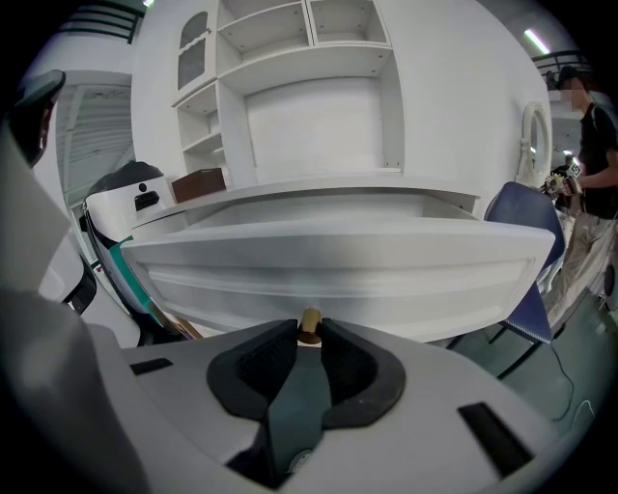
> Guess how far the point at (387,133) is from the lens. Answer in a sentence.
From the look of it, the point at (387,133) is 51.1 cm from the camera.
> Give the 3D distance separating the point at (233,164) and the point at (241,181). Answer in a sentence.
Measured in 3D, the distance from the point at (233,164) to the point at (241,181) is 9.2 cm.
> What's the z-distance of the point at (270,187) from the camera? Answer in a sentence.
Seen from the camera, the point at (270,187) lies at a depth of 19.8 cm.
